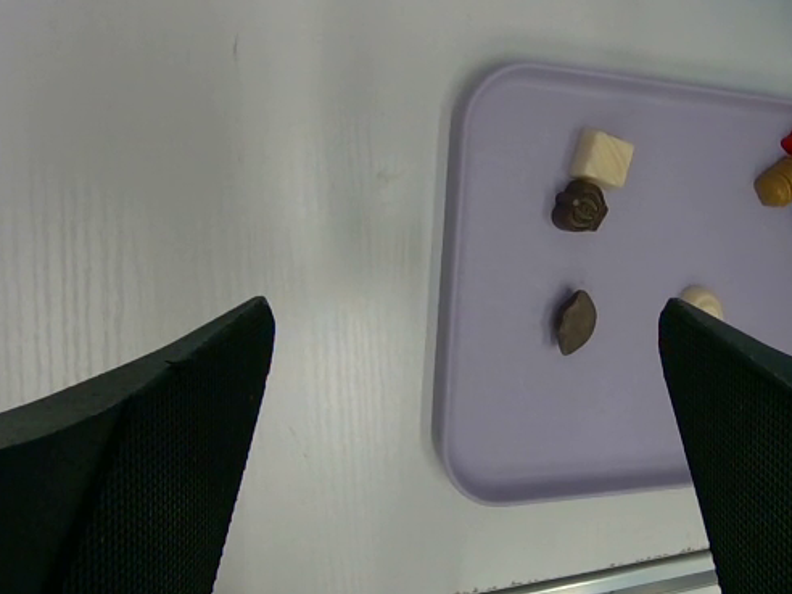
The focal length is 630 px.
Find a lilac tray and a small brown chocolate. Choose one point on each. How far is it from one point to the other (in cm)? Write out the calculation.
Lilac tray: at (536, 424), depth ≈ 33.0 cm
Small brown chocolate: at (580, 210), depth ≈ 31.0 cm
Offset in the image plane ≈ 11.2 cm
Depth offset = 33.0 − 31.0 = 2.0 cm
Straight-line distance = √(offset in the image plane² + depth offset²) = √(11.2² + 2.0²) = 11.4 cm
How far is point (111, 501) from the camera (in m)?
0.083
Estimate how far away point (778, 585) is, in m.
0.094
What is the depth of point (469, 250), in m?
0.310
